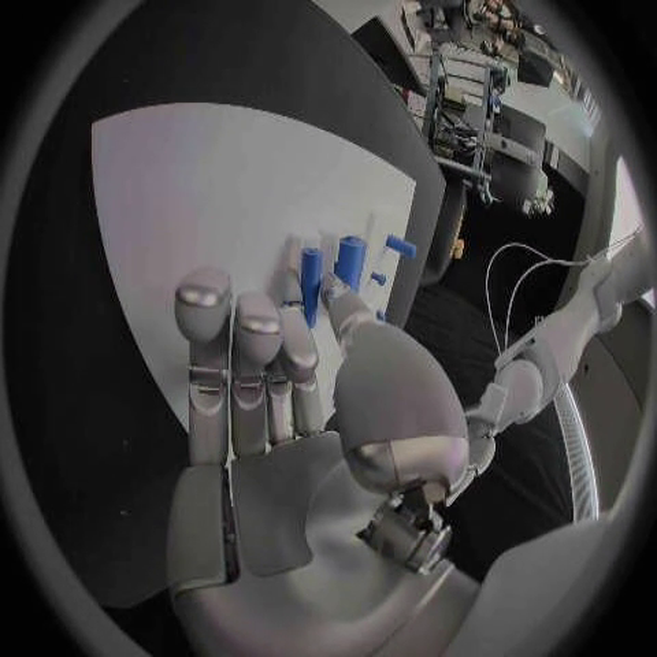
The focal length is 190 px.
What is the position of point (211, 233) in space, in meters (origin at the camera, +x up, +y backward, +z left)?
(0.040, -0.082, 0.060)

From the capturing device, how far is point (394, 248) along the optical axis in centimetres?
22.7

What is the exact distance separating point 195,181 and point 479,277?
3393 millimetres

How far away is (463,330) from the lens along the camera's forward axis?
5.851ft

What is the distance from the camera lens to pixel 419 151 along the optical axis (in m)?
0.230

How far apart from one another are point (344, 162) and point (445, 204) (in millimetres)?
1402

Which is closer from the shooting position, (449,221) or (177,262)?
(177,262)

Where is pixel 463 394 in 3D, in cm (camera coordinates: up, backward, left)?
(-41.4, -114.1, -107.0)

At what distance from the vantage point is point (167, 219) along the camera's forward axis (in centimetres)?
6.2

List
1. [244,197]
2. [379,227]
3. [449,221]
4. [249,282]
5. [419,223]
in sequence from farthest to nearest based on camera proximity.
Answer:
[449,221]
[419,223]
[379,227]
[249,282]
[244,197]

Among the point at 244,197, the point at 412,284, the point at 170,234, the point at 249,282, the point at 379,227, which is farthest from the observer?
the point at 412,284

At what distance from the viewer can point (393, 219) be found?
0.781 feet

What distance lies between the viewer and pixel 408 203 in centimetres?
26.4

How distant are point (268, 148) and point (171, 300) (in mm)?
87

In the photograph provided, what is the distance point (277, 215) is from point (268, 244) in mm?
16

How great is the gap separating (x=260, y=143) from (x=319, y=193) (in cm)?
5.6

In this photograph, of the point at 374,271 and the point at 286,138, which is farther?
the point at 374,271

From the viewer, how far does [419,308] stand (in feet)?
6.203

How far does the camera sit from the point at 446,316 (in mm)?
1912

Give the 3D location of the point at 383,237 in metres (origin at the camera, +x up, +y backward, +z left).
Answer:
(0.098, -0.229, -0.081)

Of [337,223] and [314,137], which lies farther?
[337,223]

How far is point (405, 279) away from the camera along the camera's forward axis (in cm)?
45.2
